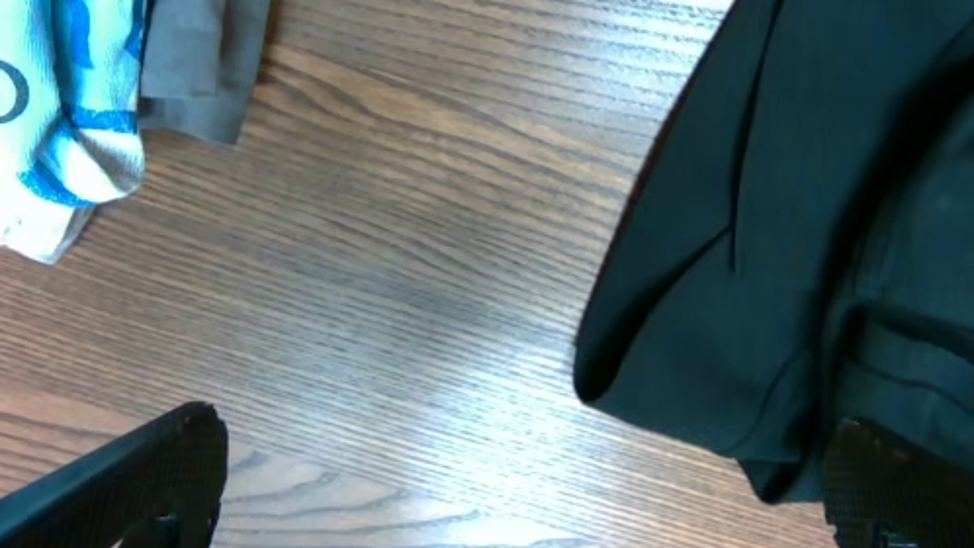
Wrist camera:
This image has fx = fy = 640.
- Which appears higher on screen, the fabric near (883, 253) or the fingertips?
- the fabric near (883, 253)
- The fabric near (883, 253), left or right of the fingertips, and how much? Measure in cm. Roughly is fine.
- 13 centimetres right
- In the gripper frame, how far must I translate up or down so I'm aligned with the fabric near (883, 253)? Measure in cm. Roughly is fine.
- 4 centimetres down
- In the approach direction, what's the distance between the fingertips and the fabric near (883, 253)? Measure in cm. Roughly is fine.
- 13 centimetres
